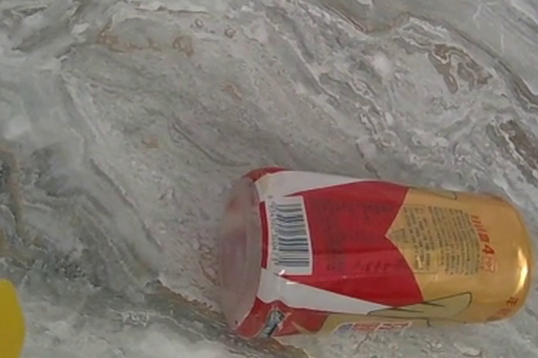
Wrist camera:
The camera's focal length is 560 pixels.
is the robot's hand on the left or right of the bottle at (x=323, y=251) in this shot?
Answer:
Left
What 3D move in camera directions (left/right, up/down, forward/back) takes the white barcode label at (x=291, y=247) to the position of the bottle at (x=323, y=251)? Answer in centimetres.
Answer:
Right by 1.3 cm, then down by 0.3 cm, then forward by 0.3 cm
